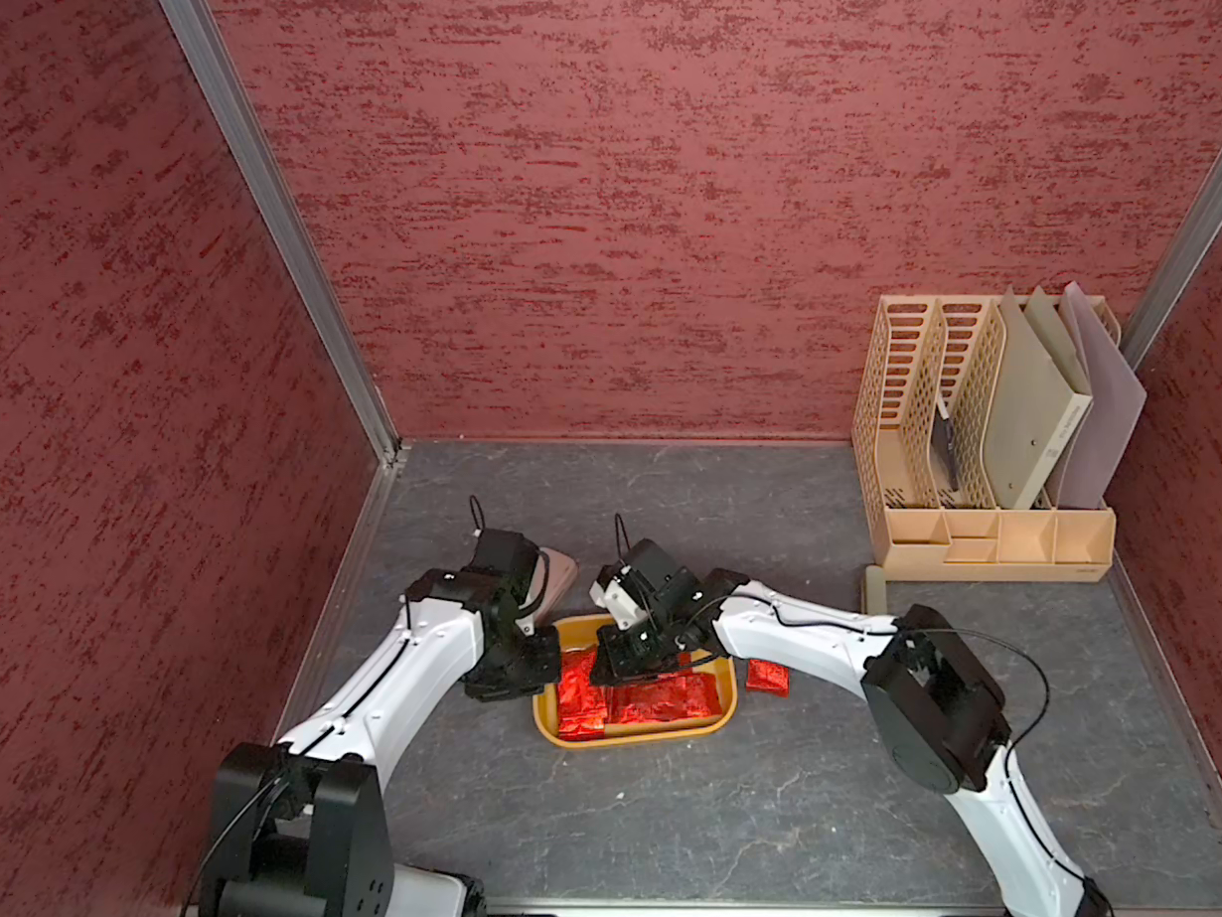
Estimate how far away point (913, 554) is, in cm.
102.6
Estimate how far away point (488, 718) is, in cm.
92.0
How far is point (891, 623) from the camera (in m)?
0.59
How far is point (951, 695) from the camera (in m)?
0.59
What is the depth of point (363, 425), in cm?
120.1
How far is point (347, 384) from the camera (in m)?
1.14
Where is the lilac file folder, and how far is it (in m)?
(1092, 469), 1.026 m
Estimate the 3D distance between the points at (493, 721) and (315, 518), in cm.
42.1
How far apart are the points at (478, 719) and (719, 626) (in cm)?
41.4
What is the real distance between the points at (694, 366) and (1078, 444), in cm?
56.3
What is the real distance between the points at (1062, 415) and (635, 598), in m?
0.57
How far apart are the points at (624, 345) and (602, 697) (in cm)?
53.7
